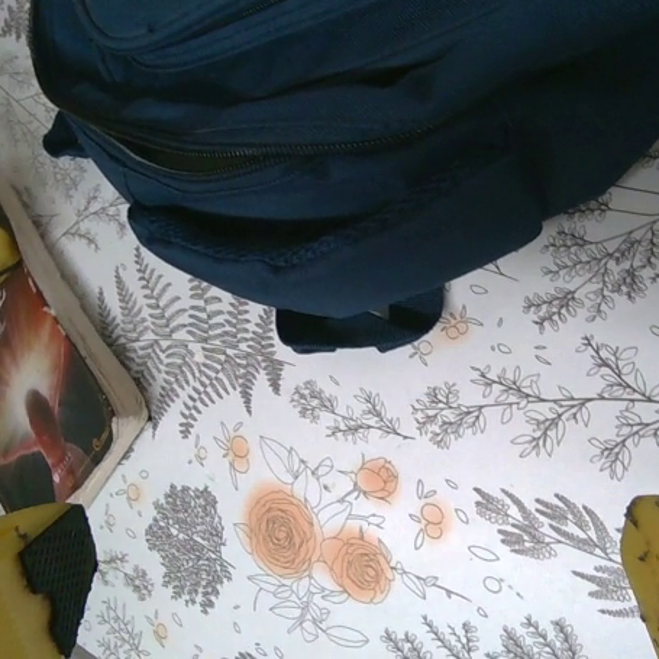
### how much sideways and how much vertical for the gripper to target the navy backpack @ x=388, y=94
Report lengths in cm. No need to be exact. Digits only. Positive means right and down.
1, -6

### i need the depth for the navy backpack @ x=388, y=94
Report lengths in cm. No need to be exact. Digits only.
14

